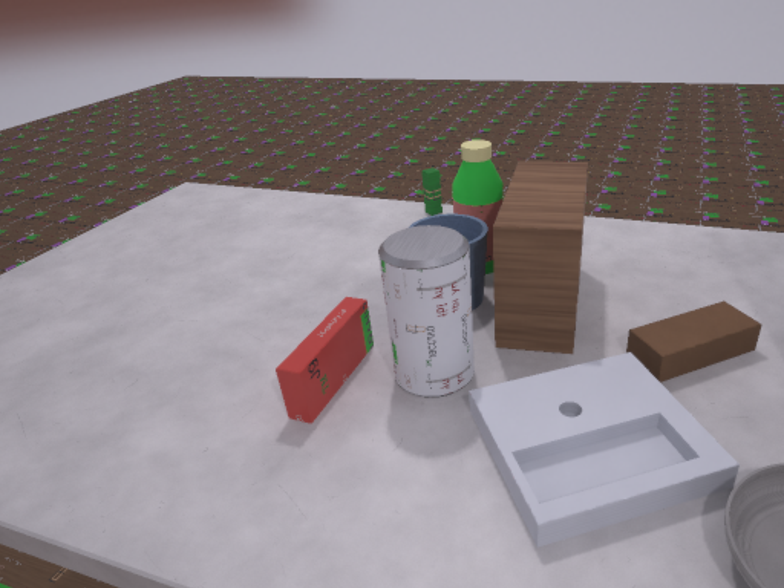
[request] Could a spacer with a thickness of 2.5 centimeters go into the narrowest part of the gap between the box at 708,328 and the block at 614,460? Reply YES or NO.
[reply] NO.
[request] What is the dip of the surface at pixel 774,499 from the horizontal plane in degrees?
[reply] 38
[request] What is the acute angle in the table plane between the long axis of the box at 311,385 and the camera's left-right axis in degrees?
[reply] 65
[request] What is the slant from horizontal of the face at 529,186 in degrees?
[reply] 0
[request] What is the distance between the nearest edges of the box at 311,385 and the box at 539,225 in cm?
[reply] 10.9
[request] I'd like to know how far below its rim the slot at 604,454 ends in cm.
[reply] 1.4
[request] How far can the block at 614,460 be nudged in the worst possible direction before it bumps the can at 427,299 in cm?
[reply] 2.2
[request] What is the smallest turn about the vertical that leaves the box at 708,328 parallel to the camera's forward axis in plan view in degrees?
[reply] 76
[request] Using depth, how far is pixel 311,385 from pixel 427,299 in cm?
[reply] 11.2
